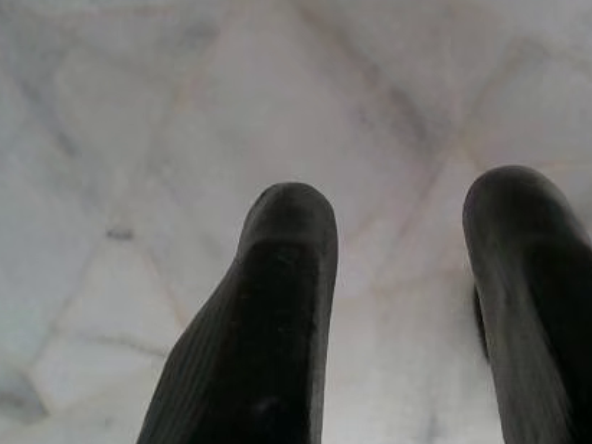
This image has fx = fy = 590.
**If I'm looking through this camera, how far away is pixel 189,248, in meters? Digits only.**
0.694

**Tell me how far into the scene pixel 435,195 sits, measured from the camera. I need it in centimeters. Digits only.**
63.4

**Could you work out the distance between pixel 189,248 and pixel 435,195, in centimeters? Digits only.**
29.0

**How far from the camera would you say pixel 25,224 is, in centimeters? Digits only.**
74.2

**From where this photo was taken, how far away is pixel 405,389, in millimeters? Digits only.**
642

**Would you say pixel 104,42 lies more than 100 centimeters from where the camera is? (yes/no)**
No

